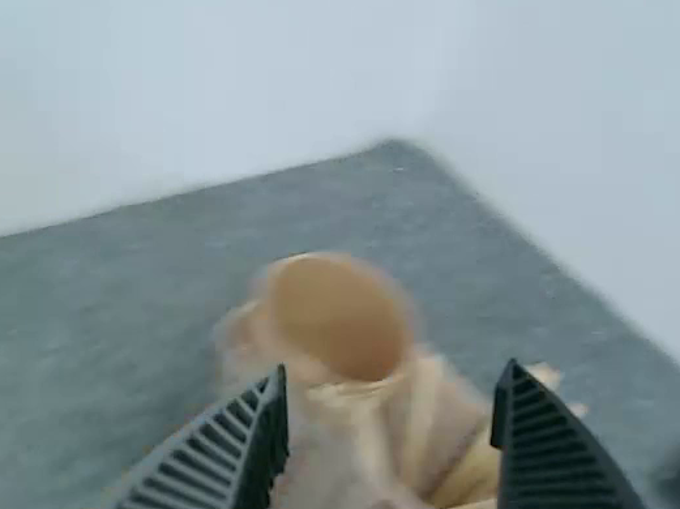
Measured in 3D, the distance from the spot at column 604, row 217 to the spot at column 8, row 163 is fifty-three centimetres.
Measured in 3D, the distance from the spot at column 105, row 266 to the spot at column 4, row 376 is eight centimetres.
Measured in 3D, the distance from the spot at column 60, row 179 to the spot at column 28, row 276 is eight centimetres.
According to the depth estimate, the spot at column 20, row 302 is thirty-three centimetres from the camera.
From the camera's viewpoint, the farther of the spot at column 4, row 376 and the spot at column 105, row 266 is the spot at column 105, row 266.
